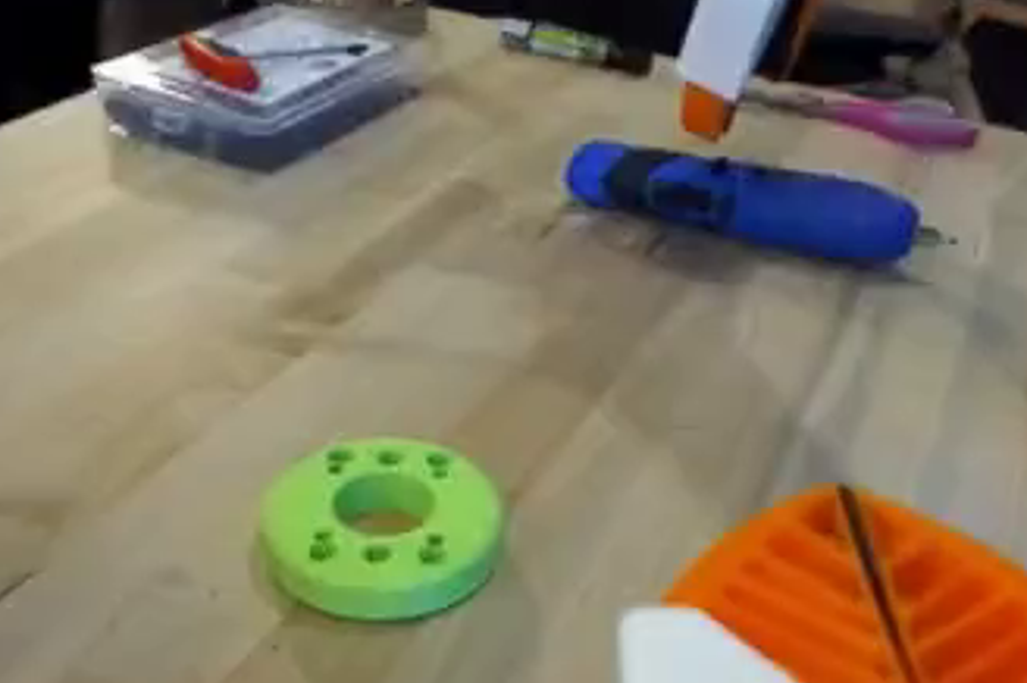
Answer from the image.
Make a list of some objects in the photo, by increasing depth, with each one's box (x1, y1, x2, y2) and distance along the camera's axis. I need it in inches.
1. green plastic disc: [260, 439, 504, 620], 17.2 in
2. blue electric screwdriver: [564, 141, 942, 266], 25.2 in
3. clear plastic box: [94, 6, 416, 169], 28.0 in
4. red toy vegetable: [178, 34, 260, 91], 28.0 in

